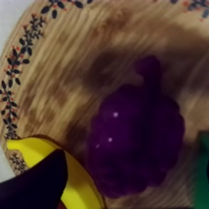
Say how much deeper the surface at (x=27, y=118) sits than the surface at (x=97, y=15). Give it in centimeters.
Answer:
about 5.5 cm
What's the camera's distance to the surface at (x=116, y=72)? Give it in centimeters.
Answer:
about 18.1 cm
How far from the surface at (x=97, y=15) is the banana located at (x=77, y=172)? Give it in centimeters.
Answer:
about 14.7 cm
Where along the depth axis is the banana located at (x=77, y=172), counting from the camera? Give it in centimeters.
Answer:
about 20.6 cm
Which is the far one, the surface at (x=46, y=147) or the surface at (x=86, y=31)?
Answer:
the surface at (x=46, y=147)
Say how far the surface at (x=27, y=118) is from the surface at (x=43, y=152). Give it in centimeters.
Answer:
about 4.4 cm
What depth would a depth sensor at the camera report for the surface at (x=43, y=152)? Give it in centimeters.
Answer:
about 20.0 cm
